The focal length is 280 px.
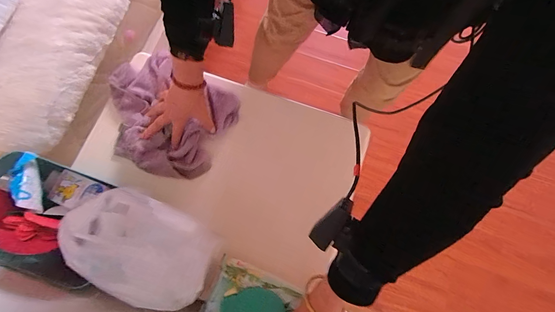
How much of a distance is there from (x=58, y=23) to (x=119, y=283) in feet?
1.94

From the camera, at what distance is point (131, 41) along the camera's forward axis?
778 mm

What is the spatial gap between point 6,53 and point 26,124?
0.17m

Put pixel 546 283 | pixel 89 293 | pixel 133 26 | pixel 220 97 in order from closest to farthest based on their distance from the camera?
pixel 89 293, pixel 220 97, pixel 133 26, pixel 546 283

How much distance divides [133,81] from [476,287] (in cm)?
127.1

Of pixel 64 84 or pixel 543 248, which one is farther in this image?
pixel 543 248

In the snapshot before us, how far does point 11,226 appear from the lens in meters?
0.35

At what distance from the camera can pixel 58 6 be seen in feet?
2.01

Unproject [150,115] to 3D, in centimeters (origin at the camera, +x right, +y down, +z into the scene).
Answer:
(-25.1, -8.0, 55.6)

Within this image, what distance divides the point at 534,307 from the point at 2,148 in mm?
1549

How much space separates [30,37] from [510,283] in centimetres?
156.7

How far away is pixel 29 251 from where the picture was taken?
0.35 m

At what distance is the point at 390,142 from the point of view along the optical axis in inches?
34.96

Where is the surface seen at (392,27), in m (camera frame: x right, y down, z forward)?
(0.205, -0.228, 0.500)

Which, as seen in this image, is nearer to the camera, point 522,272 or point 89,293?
point 89,293

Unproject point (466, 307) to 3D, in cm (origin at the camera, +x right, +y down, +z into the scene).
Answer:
(66.5, 53.2, 99.3)

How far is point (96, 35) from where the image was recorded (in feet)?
2.05

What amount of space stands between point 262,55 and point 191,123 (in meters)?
0.50

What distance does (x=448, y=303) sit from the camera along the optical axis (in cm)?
100.5

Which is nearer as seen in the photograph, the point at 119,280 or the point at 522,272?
the point at 119,280

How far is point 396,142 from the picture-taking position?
87.8 cm

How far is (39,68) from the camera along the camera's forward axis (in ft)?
1.82

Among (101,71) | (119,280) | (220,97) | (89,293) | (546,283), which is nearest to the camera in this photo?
(119,280)
